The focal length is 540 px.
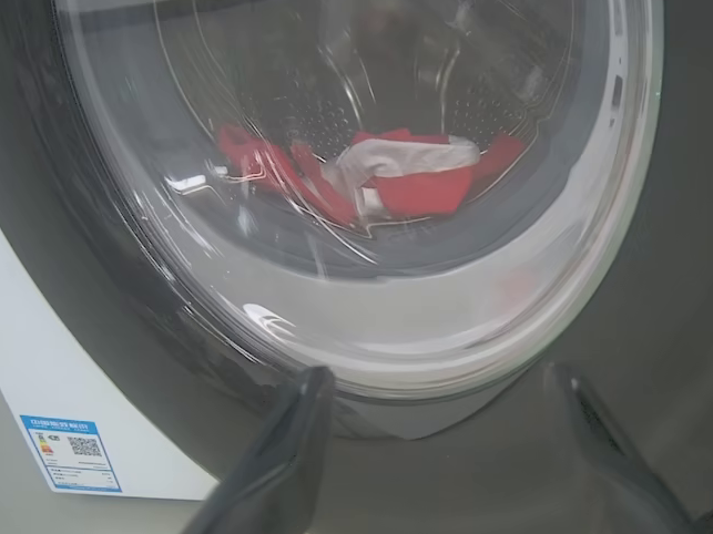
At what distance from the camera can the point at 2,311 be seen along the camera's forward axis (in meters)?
0.47

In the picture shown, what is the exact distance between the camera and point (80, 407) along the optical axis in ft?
1.72

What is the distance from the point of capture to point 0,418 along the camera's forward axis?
718 millimetres

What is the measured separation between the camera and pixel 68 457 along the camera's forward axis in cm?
56.7

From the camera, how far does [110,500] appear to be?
0.62 m

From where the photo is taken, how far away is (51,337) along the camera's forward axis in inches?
18.96

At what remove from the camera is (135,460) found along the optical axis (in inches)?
22.06

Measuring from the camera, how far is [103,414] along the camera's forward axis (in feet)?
1.73

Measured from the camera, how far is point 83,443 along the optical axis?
55.3cm
